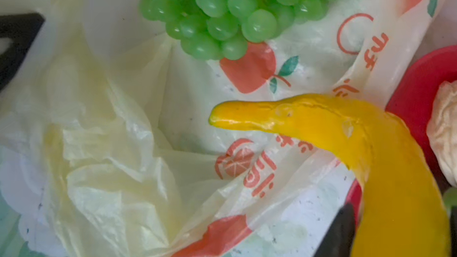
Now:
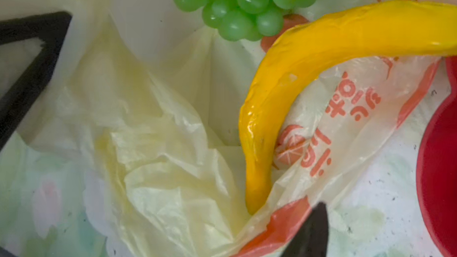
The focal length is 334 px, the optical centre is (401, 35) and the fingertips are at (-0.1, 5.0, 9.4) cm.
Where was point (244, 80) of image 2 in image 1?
[200, 91]
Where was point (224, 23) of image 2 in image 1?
[191, 44]
